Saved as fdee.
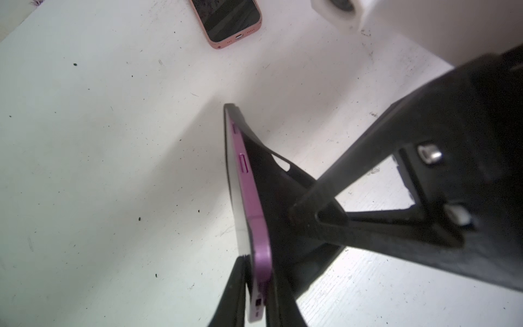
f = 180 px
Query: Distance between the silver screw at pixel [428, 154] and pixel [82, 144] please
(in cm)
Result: 32.3 cm.
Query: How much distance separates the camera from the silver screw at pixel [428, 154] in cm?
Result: 6.6 cm.
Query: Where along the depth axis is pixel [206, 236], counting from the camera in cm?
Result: 20.8 cm.
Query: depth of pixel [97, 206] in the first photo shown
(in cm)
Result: 21.7 cm.
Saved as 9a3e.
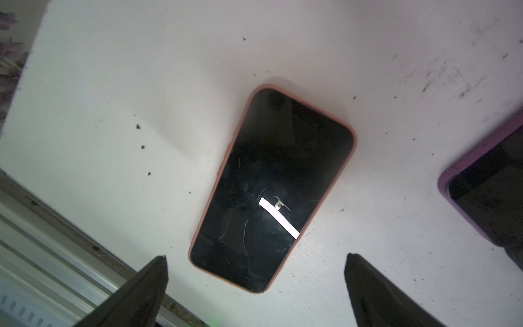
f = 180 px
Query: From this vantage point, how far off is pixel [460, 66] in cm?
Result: 10.8 cm.
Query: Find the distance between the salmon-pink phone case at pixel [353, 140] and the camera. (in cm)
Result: 11.4 cm.
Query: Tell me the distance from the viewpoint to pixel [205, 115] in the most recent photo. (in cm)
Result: 12.9 cm.
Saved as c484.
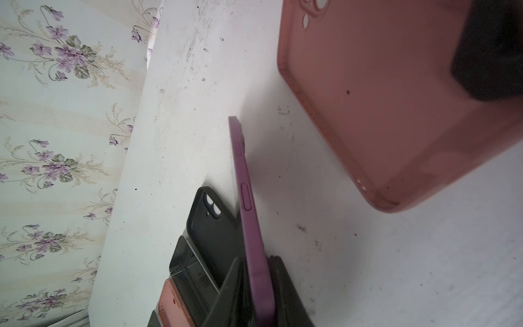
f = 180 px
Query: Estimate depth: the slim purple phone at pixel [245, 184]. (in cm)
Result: 10.1 cm.
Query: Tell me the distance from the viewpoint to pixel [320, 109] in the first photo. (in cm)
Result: 22.2 cm.
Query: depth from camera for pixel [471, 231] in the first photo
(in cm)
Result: 6.1 cm.
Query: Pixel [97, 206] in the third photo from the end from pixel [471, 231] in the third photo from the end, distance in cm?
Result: 30.5 cm.
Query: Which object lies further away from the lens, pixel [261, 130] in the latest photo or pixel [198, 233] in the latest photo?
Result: Pixel [198, 233] in the latest photo.
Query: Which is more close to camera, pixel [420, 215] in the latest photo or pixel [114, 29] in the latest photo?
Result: Pixel [420, 215] in the latest photo.
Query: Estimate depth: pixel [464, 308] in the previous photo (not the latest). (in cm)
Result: 15.3 cm.
